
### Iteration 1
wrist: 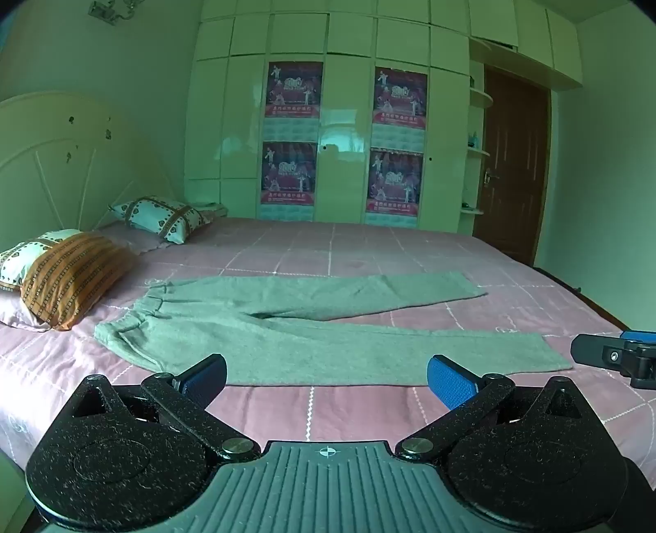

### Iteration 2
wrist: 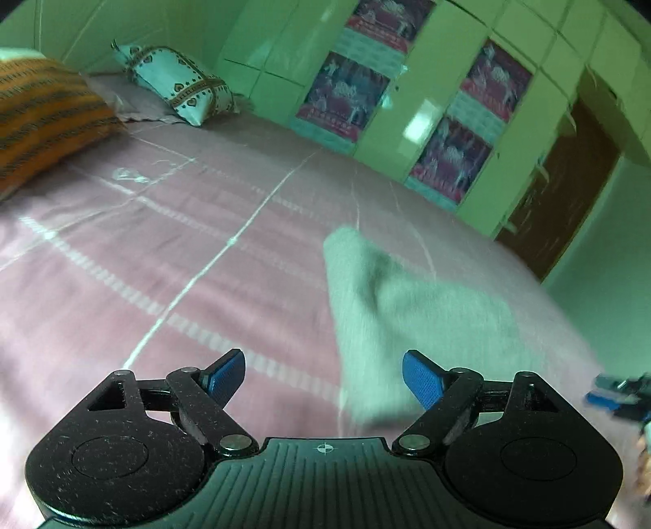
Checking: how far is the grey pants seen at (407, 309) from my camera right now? 0.30 meters
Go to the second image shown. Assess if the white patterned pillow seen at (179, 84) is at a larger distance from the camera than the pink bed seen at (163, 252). yes
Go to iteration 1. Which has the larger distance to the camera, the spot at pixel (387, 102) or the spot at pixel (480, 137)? the spot at pixel (480, 137)
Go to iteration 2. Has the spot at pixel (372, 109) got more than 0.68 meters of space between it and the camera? yes
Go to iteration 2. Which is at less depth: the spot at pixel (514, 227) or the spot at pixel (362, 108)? the spot at pixel (362, 108)
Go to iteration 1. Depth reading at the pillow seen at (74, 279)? 0.53 meters
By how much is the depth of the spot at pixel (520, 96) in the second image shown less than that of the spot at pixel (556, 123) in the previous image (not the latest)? 0.83 meters
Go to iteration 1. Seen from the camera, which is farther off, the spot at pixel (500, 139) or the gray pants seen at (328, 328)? the spot at pixel (500, 139)
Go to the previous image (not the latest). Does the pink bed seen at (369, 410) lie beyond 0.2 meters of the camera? yes
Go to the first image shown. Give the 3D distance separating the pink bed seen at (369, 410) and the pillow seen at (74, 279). 0.67 meters
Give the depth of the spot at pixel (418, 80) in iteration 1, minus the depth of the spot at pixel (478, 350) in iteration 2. 1.47 meters
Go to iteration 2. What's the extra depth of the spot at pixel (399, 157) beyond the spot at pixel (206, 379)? 1.56 meters
